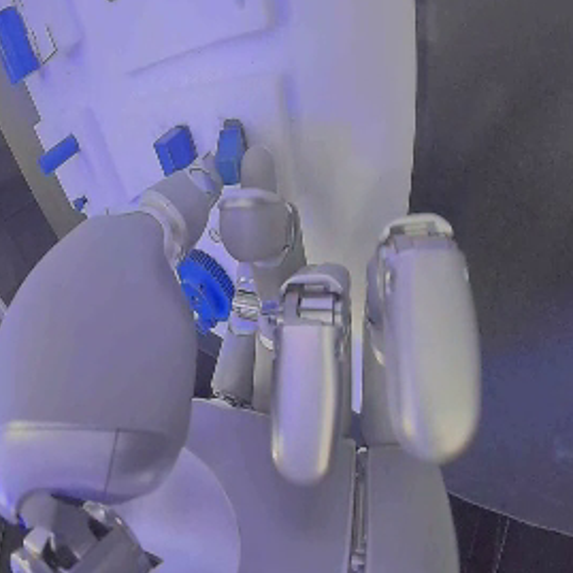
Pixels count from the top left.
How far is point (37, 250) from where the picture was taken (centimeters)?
Point (37, 250) sits about 88.9 centimeters away.
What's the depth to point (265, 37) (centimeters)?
Close to 9.4 centimeters.
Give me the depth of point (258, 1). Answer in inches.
Around 3.2 inches.
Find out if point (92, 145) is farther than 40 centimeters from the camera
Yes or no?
no
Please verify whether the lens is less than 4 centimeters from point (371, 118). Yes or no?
no
